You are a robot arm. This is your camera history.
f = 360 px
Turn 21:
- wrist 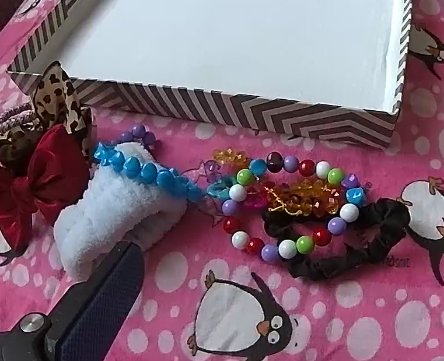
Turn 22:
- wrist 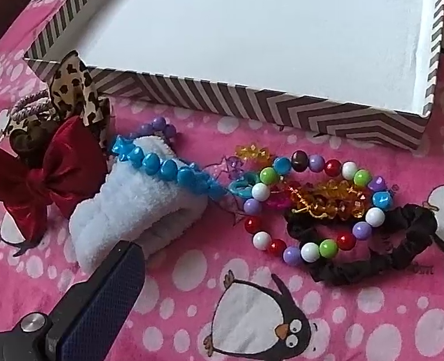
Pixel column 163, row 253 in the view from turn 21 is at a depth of 0.208 m.
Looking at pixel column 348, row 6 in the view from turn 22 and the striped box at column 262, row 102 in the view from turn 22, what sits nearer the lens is the striped box at column 262, row 102 in the view from turn 22.
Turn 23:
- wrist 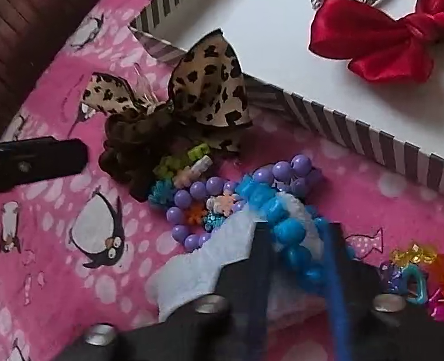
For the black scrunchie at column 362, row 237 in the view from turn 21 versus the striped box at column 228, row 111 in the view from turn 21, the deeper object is the striped box.
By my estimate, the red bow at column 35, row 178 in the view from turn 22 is 0.212 m from the camera.
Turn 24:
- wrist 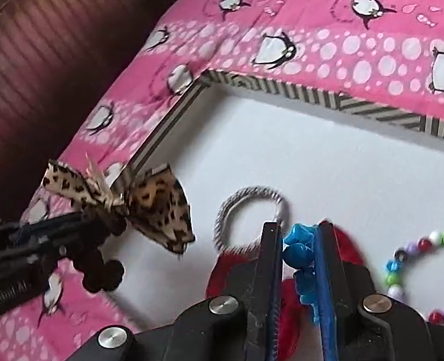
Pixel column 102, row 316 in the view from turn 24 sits 0.298 m from the camera.
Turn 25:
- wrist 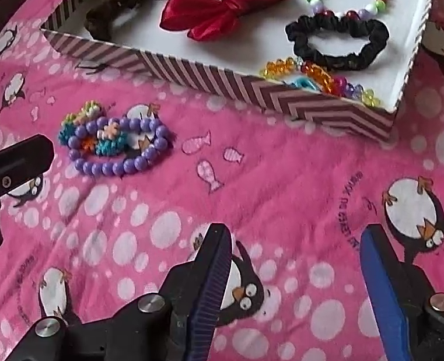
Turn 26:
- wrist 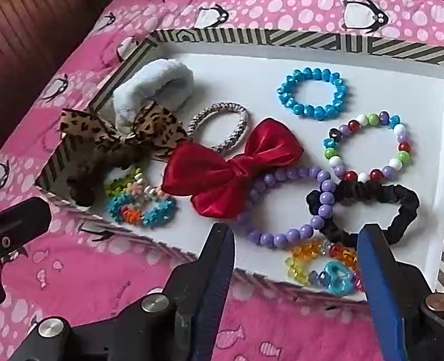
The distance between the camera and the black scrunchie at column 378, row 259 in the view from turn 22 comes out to 0.159 m.
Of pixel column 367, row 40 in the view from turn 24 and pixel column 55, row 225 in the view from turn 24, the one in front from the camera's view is pixel column 55, row 225 in the view from turn 24.
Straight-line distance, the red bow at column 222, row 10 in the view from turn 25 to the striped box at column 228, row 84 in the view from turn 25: 0.076 m.
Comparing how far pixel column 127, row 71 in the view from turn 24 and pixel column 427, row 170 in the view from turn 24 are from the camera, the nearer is pixel column 427, row 170 in the view from turn 24.
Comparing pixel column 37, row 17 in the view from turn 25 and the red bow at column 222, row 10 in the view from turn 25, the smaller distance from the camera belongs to the red bow at column 222, row 10 in the view from turn 25.
